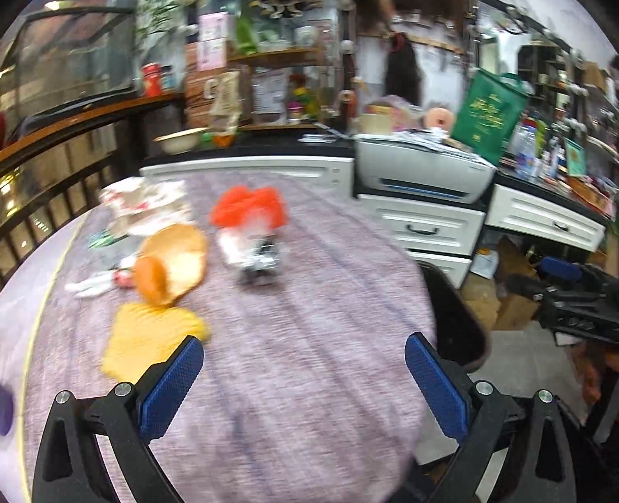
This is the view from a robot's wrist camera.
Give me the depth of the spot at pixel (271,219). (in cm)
26.6 centimeters
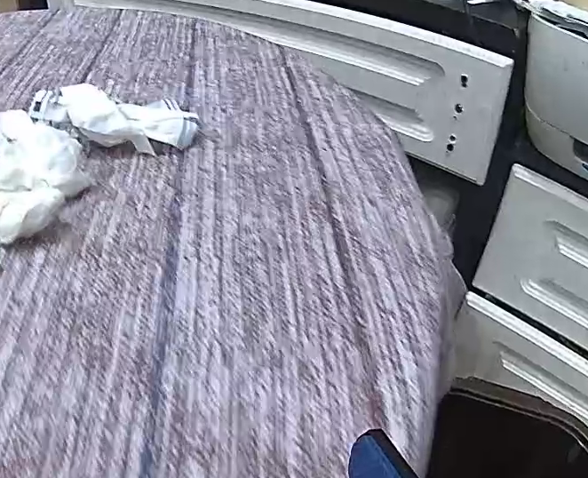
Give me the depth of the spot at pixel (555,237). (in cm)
56.7 centimeters
